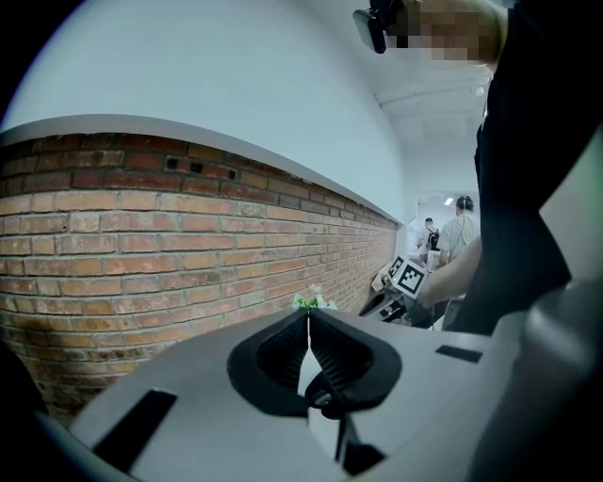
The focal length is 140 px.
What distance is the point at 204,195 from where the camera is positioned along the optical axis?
0.385 meters

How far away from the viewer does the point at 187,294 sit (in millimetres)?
363

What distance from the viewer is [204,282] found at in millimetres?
403

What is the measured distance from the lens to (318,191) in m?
0.764

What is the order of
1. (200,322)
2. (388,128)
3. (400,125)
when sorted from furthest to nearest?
1. (400,125)
2. (388,128)
3. (200,322)

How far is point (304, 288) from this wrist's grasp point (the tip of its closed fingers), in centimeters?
67.4

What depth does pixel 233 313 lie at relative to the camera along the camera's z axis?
18.69 inches

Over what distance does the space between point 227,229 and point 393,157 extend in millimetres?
2176

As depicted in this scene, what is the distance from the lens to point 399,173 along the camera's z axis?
195.9 cm

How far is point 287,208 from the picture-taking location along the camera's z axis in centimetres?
62.8

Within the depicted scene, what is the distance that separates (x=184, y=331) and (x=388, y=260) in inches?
102.86

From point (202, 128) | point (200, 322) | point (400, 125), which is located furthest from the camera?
point (400, 125)

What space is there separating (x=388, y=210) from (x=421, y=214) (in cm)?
497.0

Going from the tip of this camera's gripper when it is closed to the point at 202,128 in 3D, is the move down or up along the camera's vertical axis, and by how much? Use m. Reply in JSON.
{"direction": "up", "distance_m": 0.319}

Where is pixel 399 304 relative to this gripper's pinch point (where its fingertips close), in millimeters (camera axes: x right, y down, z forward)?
(217, 98, 167)

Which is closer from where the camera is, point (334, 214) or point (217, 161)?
point (217, 161)

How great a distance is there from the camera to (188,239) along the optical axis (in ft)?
1.193

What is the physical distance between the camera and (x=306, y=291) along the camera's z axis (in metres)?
0.761

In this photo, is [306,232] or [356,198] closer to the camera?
[306,232]

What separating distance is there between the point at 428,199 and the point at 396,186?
4508 millimetres

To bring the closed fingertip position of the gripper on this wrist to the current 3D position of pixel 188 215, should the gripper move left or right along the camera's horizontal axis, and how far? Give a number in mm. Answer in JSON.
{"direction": "left", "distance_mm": 353}

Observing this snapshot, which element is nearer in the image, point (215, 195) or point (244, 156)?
point (215, 195)

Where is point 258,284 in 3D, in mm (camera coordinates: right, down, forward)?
(-182, 184, 550)

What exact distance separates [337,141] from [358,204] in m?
0.626

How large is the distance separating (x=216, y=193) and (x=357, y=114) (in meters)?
1.077

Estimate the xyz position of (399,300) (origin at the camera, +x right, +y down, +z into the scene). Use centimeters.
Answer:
(21.8, 13.9, 27.3)

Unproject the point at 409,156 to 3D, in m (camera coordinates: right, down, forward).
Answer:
(2.234, -1.757, 2.324)
